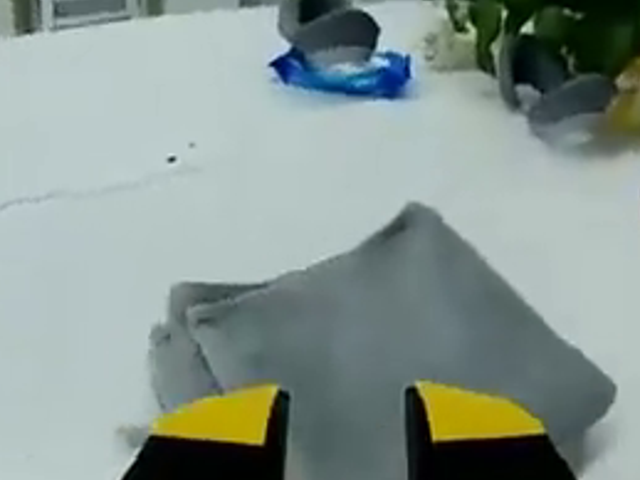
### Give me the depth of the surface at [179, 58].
0.724 meters

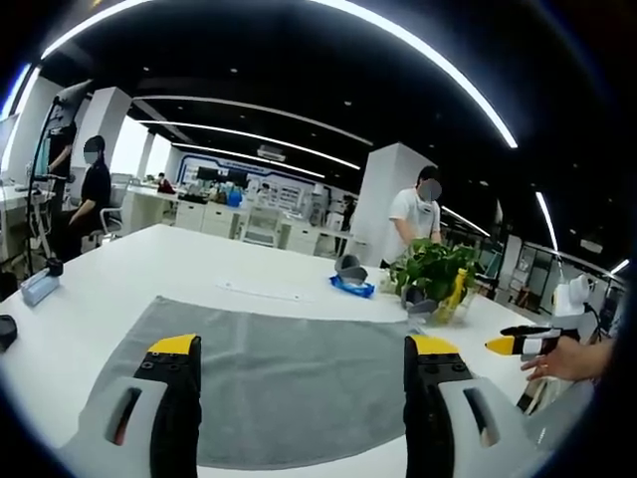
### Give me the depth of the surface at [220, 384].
0.221 meters

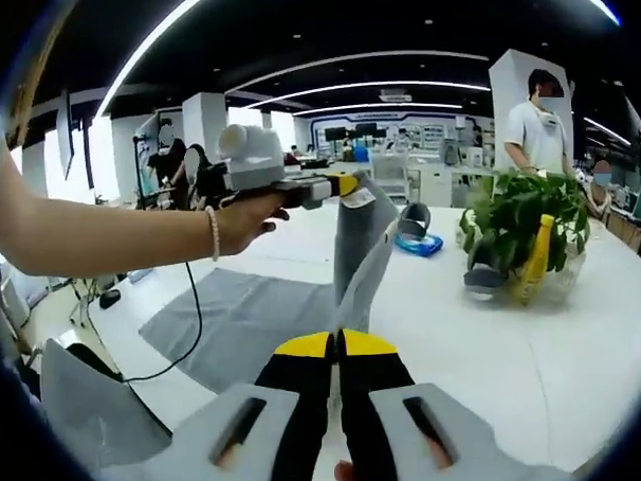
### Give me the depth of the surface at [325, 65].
3.485 meters

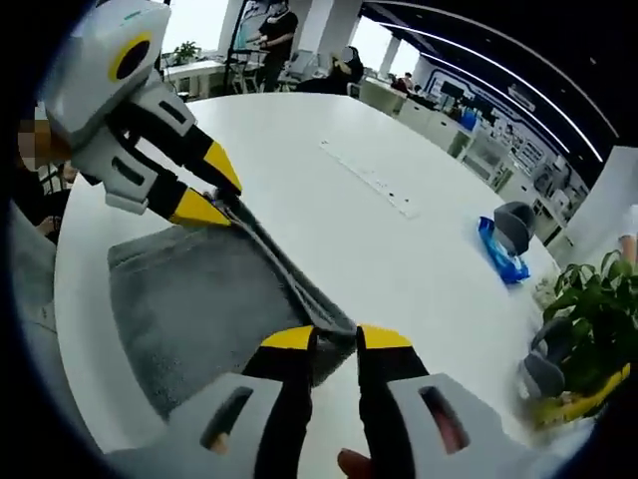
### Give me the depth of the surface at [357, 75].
2.089 meters

